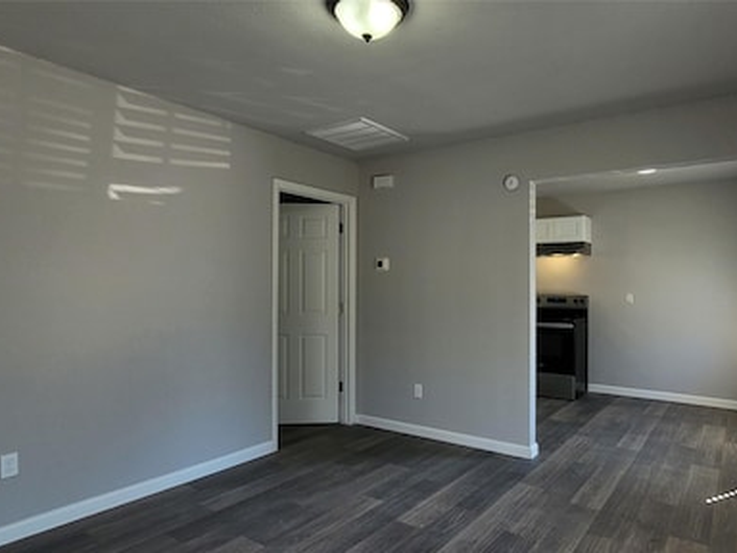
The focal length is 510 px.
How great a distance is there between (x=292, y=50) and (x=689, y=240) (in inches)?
171

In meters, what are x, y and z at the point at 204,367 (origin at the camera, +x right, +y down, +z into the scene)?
(-1.04, 0.59, 3.45)

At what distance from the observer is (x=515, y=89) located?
2.75 metres

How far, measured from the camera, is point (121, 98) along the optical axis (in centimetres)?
304

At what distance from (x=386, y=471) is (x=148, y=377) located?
5.23 feet

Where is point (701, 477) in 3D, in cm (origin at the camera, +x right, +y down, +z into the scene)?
(215, 130, 301)

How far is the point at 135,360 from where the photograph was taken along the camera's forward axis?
3.11 m

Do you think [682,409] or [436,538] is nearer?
[436,538]

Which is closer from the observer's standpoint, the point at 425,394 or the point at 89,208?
the point at 89,208

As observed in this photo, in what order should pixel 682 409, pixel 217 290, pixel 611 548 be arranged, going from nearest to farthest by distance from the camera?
pixel 611 548
pixel 217 290
pixel 682 409

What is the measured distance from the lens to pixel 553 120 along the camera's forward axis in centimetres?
321

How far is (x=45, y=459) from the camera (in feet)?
9.12

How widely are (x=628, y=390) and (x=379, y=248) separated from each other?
10.4 ft

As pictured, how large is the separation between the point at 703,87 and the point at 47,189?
3.47 m

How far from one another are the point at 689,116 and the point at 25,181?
11.8 ft

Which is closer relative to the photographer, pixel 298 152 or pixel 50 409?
pixel 50 409

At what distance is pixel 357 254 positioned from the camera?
14.9 feet

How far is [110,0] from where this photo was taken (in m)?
2.14

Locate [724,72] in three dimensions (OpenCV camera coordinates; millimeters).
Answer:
(1811, -1042, 2353)

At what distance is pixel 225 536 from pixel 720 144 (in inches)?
134

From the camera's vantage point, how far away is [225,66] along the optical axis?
2680 mm

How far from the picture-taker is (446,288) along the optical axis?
3.98 metres

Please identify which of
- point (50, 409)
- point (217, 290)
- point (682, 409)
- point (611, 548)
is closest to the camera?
point (611, 548)
